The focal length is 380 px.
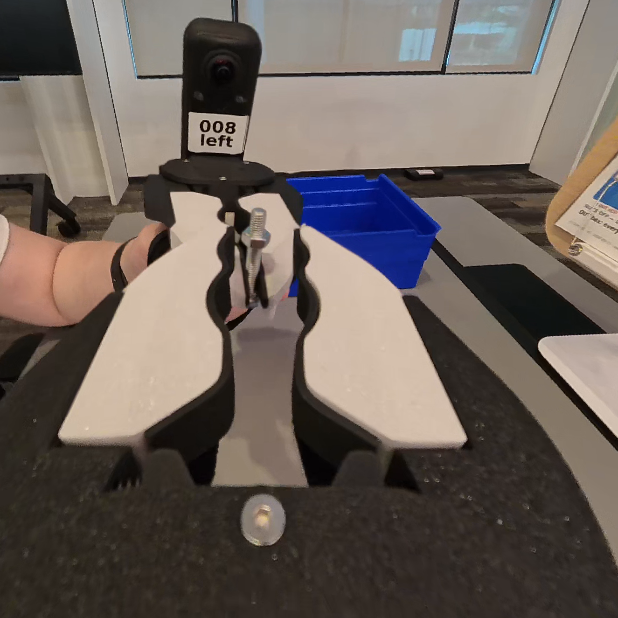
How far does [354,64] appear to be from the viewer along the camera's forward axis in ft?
8.44

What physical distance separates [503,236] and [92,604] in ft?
2.54

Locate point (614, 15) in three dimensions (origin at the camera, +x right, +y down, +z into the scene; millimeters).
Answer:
(1975, -1952, 2463)

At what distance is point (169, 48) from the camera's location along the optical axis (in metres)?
2.23

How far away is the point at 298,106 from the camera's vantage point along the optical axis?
2598mm

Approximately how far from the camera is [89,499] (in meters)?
0.06

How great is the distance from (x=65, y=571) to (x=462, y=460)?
5.7 centimetres

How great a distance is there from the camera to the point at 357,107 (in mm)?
2700

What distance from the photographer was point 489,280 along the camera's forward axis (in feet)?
1.95

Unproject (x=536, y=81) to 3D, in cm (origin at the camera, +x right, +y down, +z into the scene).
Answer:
(171.1, -177.0, 287.2)

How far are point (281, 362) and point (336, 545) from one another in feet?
1.27

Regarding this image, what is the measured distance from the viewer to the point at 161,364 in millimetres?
74

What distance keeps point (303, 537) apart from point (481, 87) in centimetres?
350.9

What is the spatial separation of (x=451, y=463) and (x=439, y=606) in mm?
21

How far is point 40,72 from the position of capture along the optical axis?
3.831ft

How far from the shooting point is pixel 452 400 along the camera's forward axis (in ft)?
0.25

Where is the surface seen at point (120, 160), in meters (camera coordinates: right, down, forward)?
(-1.378, -1.090, 2.442)
